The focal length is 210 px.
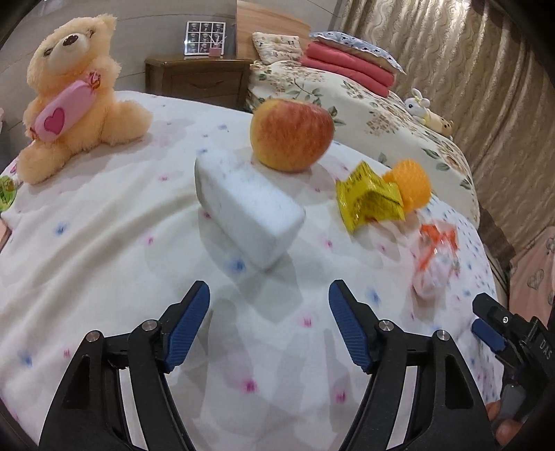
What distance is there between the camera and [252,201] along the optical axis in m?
0.115

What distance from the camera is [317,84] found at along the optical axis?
0.851 m

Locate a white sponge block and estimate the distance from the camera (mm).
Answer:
(246,215), 113 mm

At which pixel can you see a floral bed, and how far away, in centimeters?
[382,115], 72.6 centimeters

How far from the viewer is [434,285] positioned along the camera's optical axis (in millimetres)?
129

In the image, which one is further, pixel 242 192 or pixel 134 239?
pixel 134 239

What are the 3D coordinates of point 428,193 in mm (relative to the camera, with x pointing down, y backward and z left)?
(-43, -212, -202)

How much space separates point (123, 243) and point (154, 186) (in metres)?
0.065

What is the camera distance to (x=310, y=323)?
0.128 meters

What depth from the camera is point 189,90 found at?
86.2 centimetres

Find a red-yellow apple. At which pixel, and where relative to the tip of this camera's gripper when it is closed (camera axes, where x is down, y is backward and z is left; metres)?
(291, 135), offset (-0.119, -0.052, -0.023)

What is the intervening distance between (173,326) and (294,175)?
0.637ft

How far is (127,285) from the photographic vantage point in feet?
0.380

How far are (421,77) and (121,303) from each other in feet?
7.182

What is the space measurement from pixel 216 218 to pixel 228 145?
13.2cm

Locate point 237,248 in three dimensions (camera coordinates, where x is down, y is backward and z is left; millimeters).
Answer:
(15, -153, 22)

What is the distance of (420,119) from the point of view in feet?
2.811

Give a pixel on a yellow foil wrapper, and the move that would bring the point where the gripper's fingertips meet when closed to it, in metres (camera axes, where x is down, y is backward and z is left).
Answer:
[369, 201], offset (-0.059, -0.049, -0.094)

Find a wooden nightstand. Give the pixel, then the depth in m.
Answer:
(198, 78), 0.842 m

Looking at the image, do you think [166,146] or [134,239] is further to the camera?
[166,146]

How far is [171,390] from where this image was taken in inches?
3.29

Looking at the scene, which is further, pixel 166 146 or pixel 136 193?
pixel 166 146

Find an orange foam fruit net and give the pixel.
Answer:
(413, 184)
